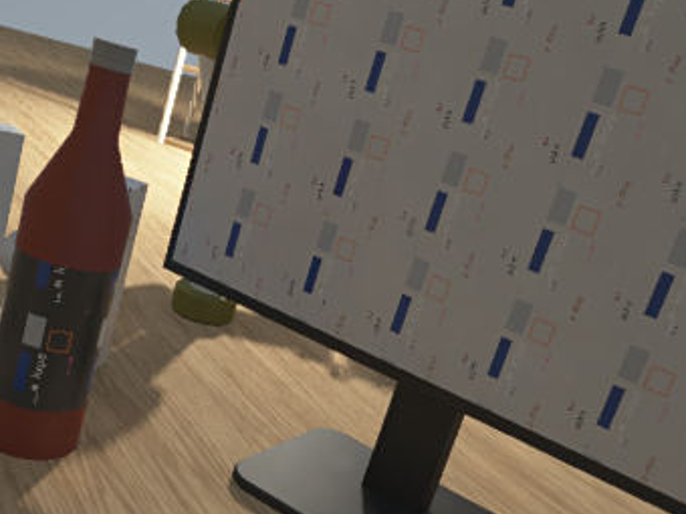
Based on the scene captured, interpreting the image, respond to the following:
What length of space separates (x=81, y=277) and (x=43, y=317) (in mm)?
39

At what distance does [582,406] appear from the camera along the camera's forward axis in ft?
2.038

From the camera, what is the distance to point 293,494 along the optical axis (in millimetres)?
665

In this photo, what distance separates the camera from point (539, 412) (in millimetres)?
636

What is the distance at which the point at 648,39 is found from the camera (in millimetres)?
593

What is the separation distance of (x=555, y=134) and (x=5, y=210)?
52.0 centimetres

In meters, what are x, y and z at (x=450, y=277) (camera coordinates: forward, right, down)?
(0.663, 0.082, 0.016)

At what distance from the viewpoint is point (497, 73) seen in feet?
2.102

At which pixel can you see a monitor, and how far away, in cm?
(563, 224), 62.3 cm

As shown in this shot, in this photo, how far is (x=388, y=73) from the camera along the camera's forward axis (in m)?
0.680

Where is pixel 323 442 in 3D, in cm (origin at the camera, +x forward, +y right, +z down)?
(77.7, -1.7, 16.9)

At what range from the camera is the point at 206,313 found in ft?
3.317

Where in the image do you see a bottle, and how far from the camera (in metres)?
(63, 277), 0.581 metres

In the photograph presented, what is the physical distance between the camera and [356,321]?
702 millimetres
